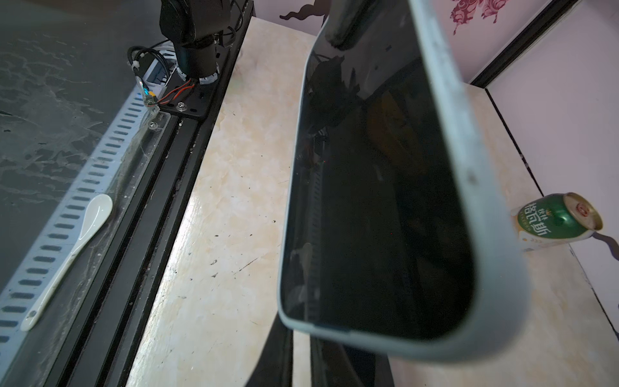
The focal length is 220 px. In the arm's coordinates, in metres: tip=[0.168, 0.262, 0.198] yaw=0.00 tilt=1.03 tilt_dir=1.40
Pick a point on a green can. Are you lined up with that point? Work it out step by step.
Green can: at (553, 220)
Where the gripper would land if lowered vertically: (253, 318)
Offset right in the picture ≈ 0.394 m
Offset up in the picture ≈ 0.109 m
Picture right, in the arm's axes = (cos(yaw), sin(yaw)) = (cos(0.00), sin(0.00)) = (1.000, 0.000)
Picture up, in the arm's axes = (-sin(yaw), cos(yaw)) = (0.000, 1.000)
Move = offset right × picture right + offset up × picture up = 0.394 × (1.000, 0.000) + 0.109 × (0.000, 1.000) = (0.394, 0.109) m
Target = tip + move = (0.168, 0.262) + (0.394, 0.109) = (0.562, 0.371) m
Length of the move = √(0.394² + 0.109²) = 0.409 m
Lined up (within 0.02 m)? 0.409 ≥ 0.02, so no
